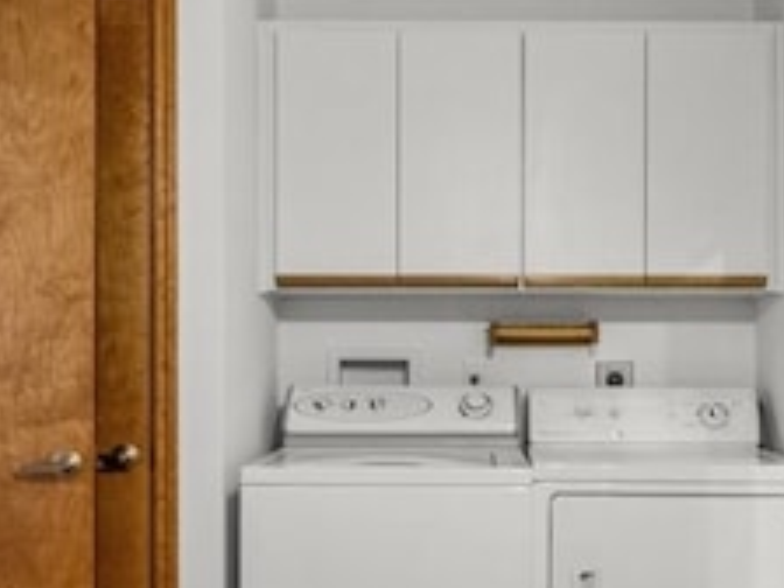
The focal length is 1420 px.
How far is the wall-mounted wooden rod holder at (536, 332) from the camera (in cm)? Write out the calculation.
Opposite edges: (486, 334), (599, 334)
Physical size: about 33.4 cm
Size in pixels = 599 - 486 = 113 px
Depth = focal length * physical size / size in pixels = 1420 * 33.4 / 113 = 419.7 cm
